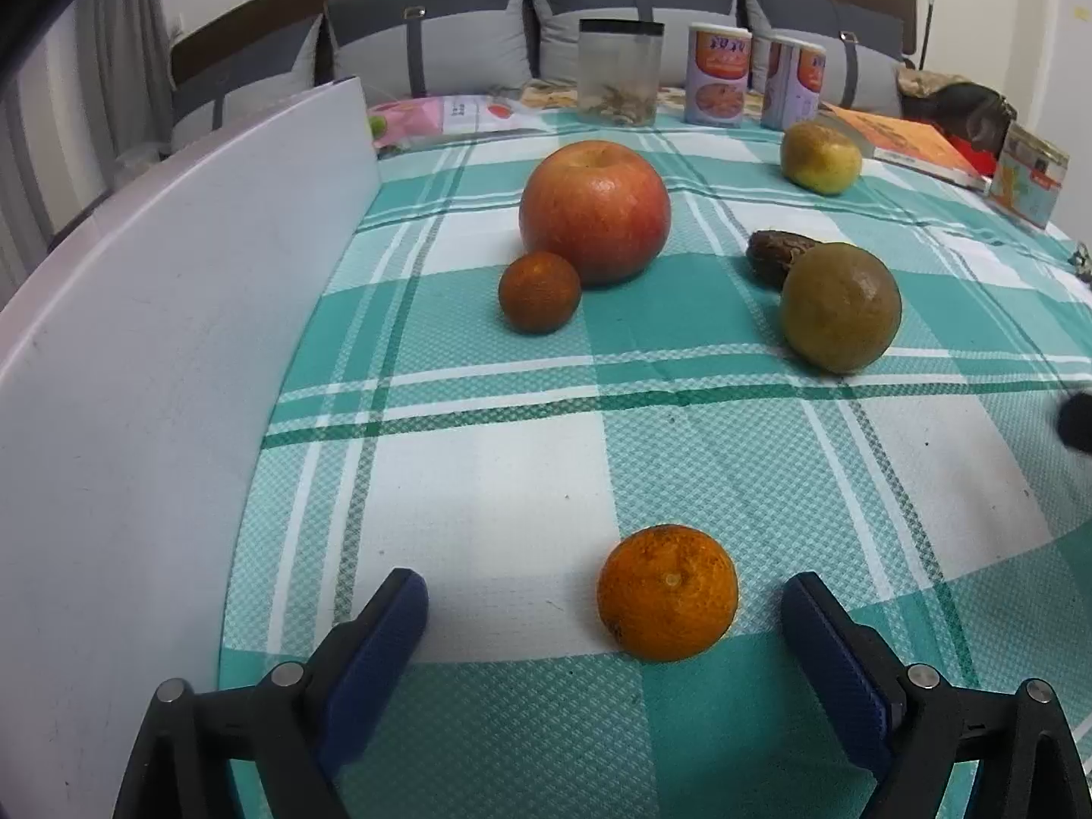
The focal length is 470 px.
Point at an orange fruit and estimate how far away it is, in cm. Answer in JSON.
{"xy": [668, 584], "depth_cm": 9.3}
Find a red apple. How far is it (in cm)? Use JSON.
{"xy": [596, 204], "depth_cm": 16.0}
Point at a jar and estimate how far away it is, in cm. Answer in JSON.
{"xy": [617, 54], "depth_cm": 32.6}
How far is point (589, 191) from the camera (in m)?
0.159
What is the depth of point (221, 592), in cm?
10.5
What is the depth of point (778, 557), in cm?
11.8
